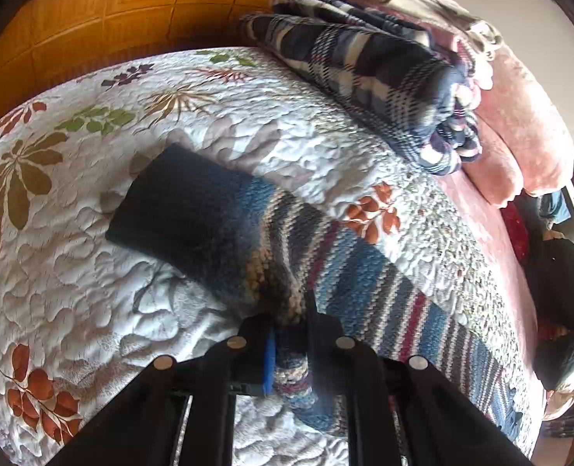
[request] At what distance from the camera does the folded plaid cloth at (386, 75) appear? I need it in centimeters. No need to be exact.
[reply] 20 cm.
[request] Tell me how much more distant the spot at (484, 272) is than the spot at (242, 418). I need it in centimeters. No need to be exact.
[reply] 19 cm.
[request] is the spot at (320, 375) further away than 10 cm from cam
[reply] No.
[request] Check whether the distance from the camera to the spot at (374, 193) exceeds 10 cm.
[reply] Yes.
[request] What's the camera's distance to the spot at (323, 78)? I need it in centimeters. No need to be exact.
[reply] 28 cm.
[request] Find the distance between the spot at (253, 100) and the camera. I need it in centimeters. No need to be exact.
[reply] 25 cm.
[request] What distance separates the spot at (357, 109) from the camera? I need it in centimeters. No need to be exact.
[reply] 27 cm.
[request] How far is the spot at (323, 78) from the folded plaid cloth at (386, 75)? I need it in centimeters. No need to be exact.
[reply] 11 cm.
